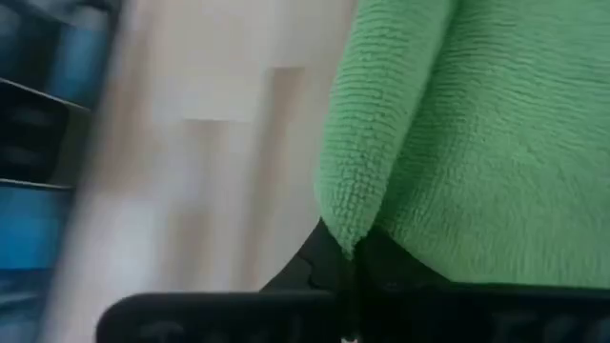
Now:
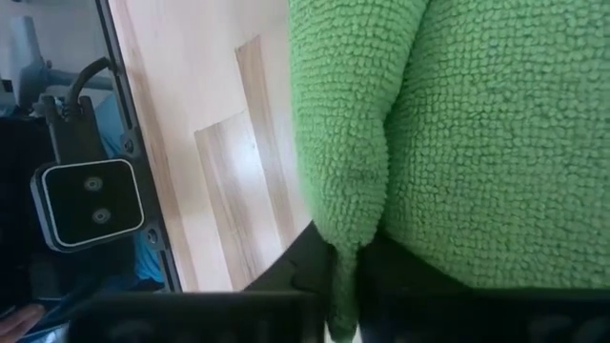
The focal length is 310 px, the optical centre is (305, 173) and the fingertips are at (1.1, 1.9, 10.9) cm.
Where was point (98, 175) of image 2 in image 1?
[43, 111]
